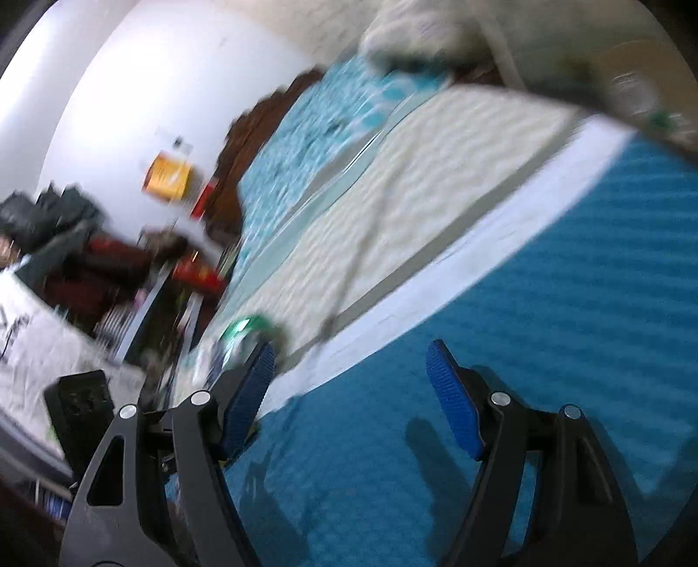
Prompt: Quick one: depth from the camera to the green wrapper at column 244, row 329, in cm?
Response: ~29.3 cm

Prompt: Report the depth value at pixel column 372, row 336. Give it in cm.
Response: ~20.3 cm

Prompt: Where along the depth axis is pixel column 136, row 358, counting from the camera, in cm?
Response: ~122.7 cm

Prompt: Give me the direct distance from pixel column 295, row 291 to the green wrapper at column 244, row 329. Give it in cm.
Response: ~10.5 cm

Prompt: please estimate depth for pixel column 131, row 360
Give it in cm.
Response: ~114.7 cm

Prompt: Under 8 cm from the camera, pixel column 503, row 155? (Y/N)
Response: N

